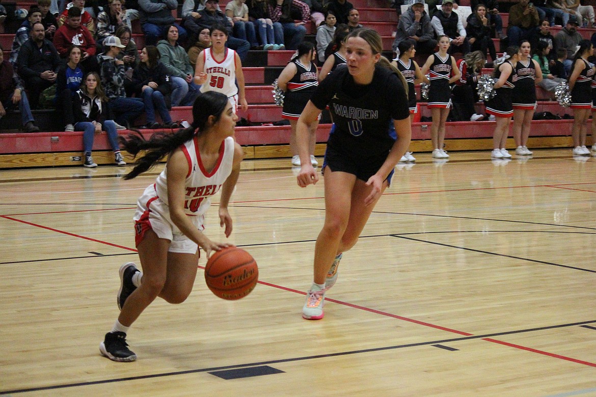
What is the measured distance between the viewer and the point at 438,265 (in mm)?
5078

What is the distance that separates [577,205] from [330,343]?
520cm

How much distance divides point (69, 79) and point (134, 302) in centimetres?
893

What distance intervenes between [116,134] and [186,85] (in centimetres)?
164

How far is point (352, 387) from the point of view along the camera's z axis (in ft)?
9.32

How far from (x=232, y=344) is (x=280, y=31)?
11.8 m

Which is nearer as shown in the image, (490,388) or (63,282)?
(490,388)

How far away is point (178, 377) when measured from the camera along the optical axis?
297cm

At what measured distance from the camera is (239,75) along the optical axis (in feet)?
32.8

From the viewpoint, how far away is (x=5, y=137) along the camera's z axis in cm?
1120

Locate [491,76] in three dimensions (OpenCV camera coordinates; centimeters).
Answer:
(338, -213, 1341)

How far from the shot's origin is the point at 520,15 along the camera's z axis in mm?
16906

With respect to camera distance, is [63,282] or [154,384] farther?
[63,282]

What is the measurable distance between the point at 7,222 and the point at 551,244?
463cm

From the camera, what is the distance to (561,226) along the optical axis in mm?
6609

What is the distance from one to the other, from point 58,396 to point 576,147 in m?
13.1

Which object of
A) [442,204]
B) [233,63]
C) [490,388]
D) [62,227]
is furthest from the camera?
[233,63]

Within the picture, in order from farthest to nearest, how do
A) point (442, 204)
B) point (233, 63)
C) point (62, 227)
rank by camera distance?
point (233, 63)
point (442, 204)
point (62, 227)

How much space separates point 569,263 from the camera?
5148 millimetres

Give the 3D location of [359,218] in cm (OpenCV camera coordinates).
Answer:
(33, 11, 409)

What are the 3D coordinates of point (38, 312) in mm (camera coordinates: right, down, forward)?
(-1330, 585, 3939)

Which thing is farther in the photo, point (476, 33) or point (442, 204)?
point (476, 33)

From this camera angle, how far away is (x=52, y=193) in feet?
28.9
